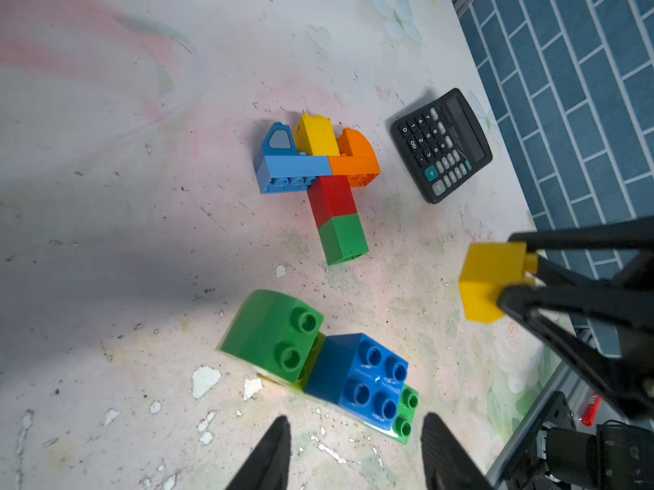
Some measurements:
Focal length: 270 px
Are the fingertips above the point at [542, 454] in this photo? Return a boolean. True.
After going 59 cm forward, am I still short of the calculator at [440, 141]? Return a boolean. False
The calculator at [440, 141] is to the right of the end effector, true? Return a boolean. True
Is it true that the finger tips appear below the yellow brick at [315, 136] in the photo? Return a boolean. True.
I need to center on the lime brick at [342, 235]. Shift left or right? Left.
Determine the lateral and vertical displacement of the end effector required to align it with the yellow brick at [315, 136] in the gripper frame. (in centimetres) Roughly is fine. Left 4 cm / up 7 cm.
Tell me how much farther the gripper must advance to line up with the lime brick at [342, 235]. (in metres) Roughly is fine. About 0.18 m.
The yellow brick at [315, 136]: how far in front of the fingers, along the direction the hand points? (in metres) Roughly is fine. About 0.23 m.
